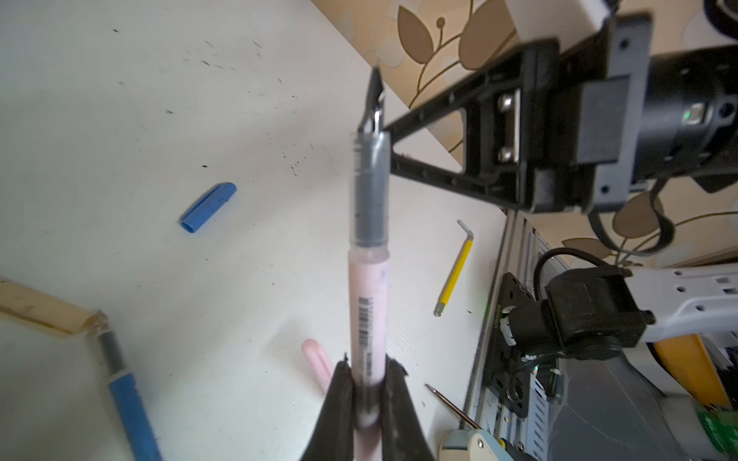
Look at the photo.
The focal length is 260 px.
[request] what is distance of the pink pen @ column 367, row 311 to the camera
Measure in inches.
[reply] 2.8 in or so.
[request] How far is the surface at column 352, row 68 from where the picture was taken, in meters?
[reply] Around 0.496 m.
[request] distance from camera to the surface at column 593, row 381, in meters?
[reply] Approximately 0.439 m.
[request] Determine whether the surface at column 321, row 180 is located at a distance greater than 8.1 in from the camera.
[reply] Yes.
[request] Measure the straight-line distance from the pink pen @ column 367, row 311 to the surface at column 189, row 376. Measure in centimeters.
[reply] It's about 18.9 cm.
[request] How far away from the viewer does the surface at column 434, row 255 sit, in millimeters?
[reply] Estimated at 380 mm.
